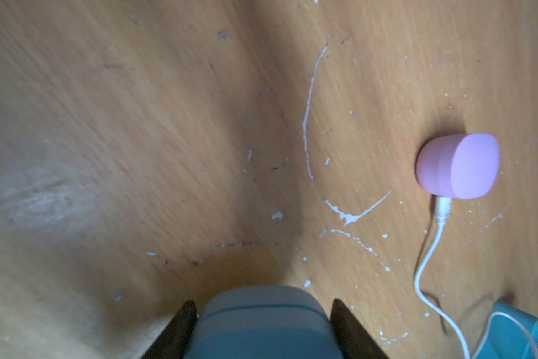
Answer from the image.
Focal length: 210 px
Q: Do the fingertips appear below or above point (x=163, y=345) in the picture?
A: The fingertips appear above point (x=163, y=345) in the picture.
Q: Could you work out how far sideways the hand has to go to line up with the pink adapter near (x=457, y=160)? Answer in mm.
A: 122 mm to the right or so.
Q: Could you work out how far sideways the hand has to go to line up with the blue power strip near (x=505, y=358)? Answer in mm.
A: 249 mm to the right or so.
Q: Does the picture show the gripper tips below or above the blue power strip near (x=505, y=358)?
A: In the picture, the gripper tips are above the blue power strip near (x=505, y=358).
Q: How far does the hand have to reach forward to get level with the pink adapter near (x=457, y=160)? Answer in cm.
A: 6.1 cm ahead.
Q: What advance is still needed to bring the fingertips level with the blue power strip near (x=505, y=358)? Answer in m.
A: Approximately 0.055 m.
